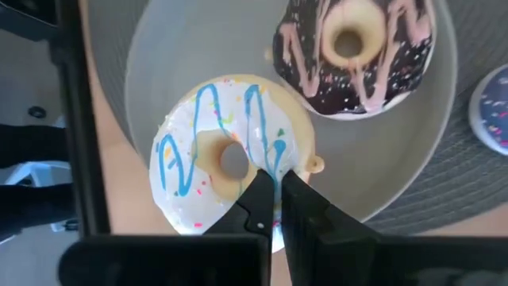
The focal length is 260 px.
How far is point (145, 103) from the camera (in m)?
0.183
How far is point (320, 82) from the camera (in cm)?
13.2
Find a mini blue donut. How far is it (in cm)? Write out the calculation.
Position in the image: (489, 98)
Opposite edges: (488, 75), (488, 146)
Size in the image = 146 - 75 = 71 px
Actual size ~ 3.6 cm
Depth = focal length * actual size / size in the image = 260 * 3.6 / 71 = 13.2 cm
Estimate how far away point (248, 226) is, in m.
0.062
